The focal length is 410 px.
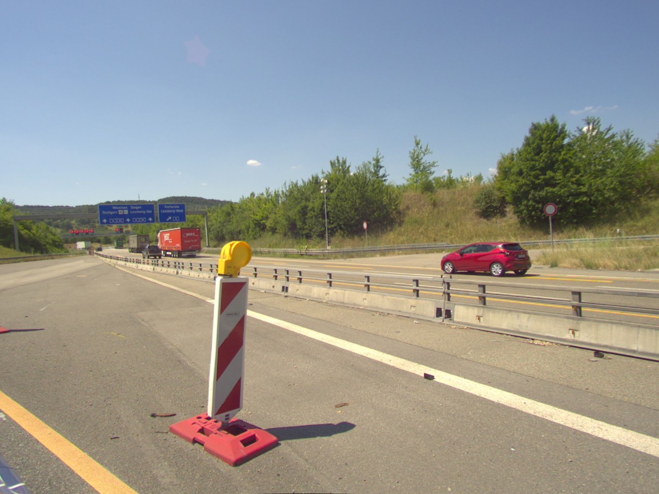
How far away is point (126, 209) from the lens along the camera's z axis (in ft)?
236

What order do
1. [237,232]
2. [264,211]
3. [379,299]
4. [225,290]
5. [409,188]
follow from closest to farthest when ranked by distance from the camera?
[379,299]
[225,290]
[409,188]
[264,211]
[237,232]

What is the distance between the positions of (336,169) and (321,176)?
232 cm

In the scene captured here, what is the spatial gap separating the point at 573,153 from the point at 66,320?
3896 centimetres

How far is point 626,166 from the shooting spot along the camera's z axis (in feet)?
106

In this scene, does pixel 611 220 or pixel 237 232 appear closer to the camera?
pixel 611 220

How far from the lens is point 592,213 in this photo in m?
35.0

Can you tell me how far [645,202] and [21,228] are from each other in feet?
295

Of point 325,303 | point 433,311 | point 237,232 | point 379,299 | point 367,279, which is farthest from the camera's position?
point 237,232

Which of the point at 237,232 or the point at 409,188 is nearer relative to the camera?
the point at 409,188

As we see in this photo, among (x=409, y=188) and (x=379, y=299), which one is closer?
(x=379, y=299)

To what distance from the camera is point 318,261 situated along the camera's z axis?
40.9 metres

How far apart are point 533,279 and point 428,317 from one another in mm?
9919

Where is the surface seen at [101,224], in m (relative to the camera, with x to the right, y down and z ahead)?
(-39.79, -3.84, 69.78)

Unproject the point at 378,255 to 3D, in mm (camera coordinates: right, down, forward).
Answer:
(4587, 725, 38907)

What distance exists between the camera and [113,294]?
14828mm

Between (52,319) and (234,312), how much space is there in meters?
4.19

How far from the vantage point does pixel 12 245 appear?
6620cm

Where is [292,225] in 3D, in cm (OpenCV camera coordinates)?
(-497, -278, 5483)

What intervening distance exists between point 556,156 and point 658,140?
7.88 metres

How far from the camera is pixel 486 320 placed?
7.09 m

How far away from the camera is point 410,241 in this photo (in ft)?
138

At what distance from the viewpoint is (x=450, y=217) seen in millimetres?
44410
